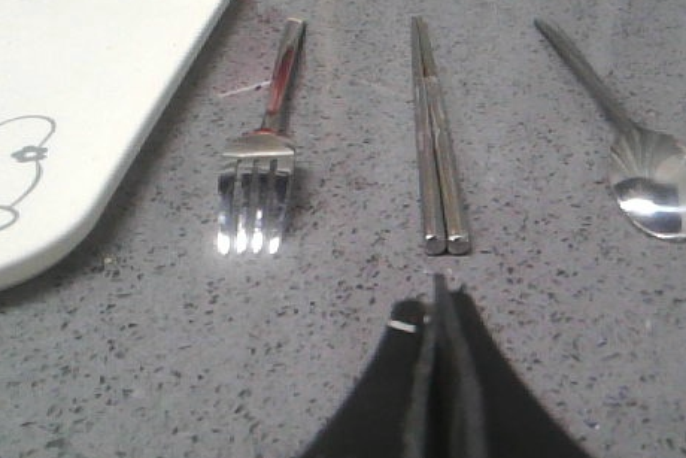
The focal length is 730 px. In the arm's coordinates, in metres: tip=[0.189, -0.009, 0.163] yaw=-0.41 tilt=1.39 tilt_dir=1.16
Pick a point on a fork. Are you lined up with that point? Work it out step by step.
Fork: at (261, 161)
Going straight down, the gripper lands: below the image
Gap right in the image ≈ -0.058 m
Gap up in the image ≈ 0.124 m
Image right, in the arm's axes = (cos(yaw), sin(yaw)) = (cos(-0.41), sin(-0.41)) = (0.917, -0.399)
Image up, in the arm's axes = (-sin(yaw), cos(yaw)) = (0.399, 0.917)
Move = gap right * image right + gap up * image up = -0.058 * (0.917, -0.399) + 0.124 * (0.399, 0.917) = (-0.004, 0.137) m
Target = tip + move = (0.189, -0.009) + (-0.004, 0.137) = (0.185, 0.128) m
Distance to move = sqrt((-0.004)^2 + 0.137^2) = 0.137 m
Lined up (within 0.02 m)? 0.137 >= 0.02, so no
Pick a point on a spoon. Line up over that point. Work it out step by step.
Spoon: at (644, 155)
Going straight down, the gripper lands: below the image
Gap right in the image ≈ 0.079 m
Gap up in the image ≈ 0.153 m
Image right, in the arm's axes = (cos(yaw), sin(yaw)) = (cos(-0.41), sin(-0.41)) = (0.917, -0.399)
Image up, in the arm's axes = (-sin(yaw), cos(yaw)) = (0.399, 0.917)
Move = gap right * image right + gap up * image up = 0.079 * (0.917, -0.399) + 0.153 * (0.399, 0.917) = (0.133, 0.109) m
Target = tip + move = (0.189, -0.009) + (0.133, 0.109) = (0.322, 0.100) m
Distance to move = sqrt(0.133^2 + 0.109^2) = 0.172 m
Lined up already (within 0.02 m)? 0.172 >= 0.02, so no
